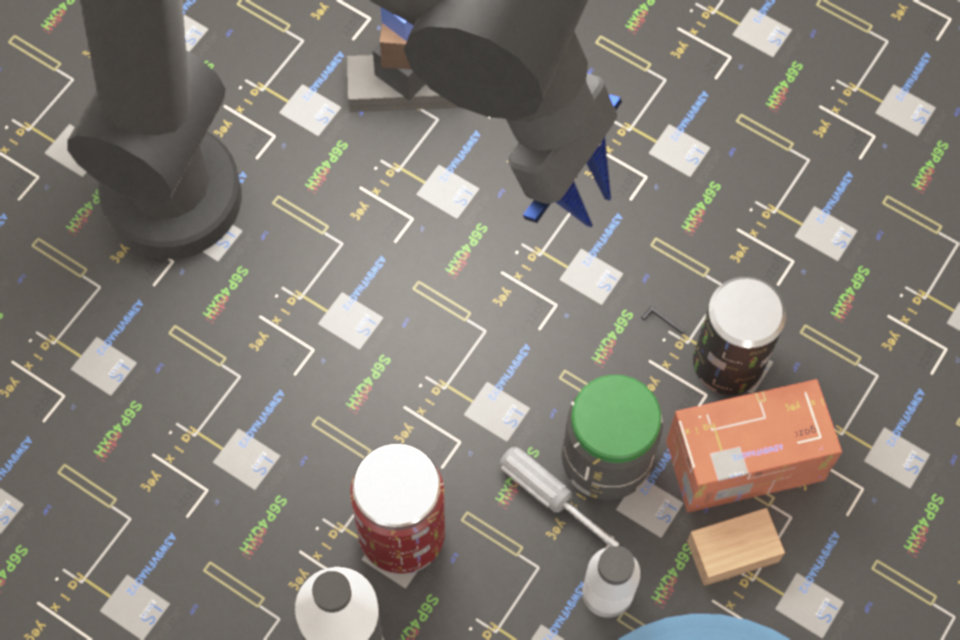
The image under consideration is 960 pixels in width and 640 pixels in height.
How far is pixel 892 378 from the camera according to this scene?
1.59 m

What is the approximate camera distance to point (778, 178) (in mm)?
1667

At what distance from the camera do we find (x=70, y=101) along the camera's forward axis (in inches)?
66.66

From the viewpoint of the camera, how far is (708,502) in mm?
1519

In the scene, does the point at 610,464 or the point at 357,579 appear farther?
the point at 610,464

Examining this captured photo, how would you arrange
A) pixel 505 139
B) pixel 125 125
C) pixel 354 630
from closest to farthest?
1. pixel 354 630
2. pixel 125 125
3. pixel 505 139

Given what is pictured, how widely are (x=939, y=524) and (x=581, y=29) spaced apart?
597mm

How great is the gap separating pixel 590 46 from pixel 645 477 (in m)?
0.46

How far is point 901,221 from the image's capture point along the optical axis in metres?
1.65

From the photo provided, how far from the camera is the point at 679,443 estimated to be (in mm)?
1501

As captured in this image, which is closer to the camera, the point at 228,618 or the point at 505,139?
the point at 228,618

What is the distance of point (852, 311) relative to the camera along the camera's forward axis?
1.61 metres

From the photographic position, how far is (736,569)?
4.884 ft

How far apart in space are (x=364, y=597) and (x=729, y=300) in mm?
405

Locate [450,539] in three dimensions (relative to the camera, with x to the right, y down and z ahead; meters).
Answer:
(-0.026, 0.193, 1.521)

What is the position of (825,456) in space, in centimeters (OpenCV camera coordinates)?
(29.5, 11.6, 147.5)

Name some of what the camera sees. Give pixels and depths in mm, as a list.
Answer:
- screwdriver [546,488]: 1515 mm
- bottle [611,581]: 1414 mm

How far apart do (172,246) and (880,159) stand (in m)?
0.68
